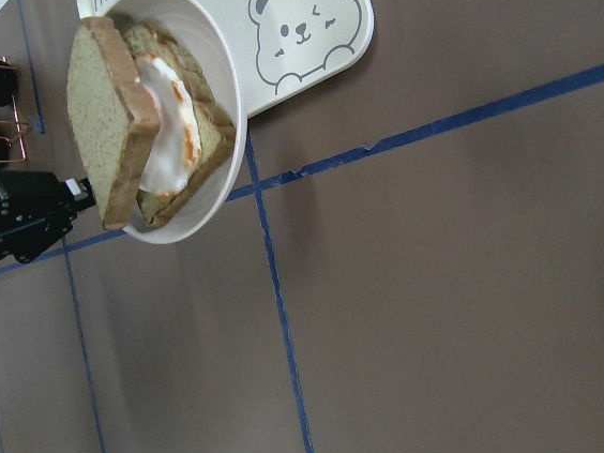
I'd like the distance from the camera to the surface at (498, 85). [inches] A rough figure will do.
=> Around 13 in.
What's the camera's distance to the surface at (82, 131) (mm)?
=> Around 394 mm.
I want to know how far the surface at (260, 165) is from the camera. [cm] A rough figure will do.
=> Around 48 cm.
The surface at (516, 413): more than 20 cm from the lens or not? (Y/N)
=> Y.
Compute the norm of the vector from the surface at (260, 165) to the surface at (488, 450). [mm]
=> Around 306 mm.
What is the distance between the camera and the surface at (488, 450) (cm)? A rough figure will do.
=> Around 36 cm.
